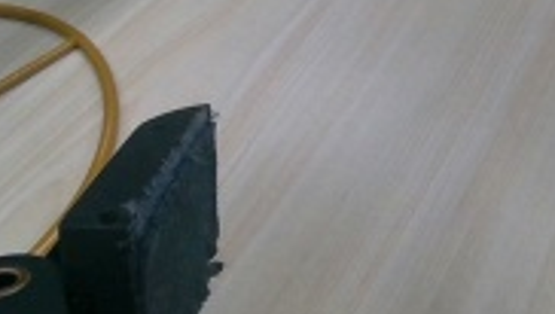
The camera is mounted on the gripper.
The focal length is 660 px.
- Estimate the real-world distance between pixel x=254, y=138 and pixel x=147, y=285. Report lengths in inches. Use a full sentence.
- The estimated distance from pixel x=147, y=285 to pixel x=254, y=138 is 6.3 inches.
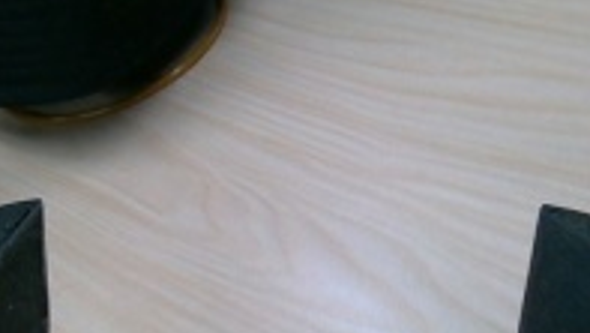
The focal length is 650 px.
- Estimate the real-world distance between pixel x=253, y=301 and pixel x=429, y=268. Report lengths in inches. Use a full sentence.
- The estimated distance from pixel x=429, y=268 to pixel x=253, y=301 is 2.6 inches.
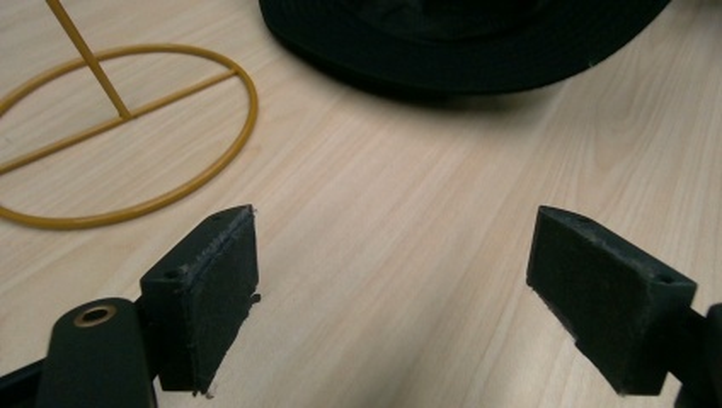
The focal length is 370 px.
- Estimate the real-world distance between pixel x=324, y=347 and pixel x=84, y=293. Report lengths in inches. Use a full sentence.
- The estimated distance from pixel x=84, y=293 to pixel x=324, y=347 is 4.2 inches.
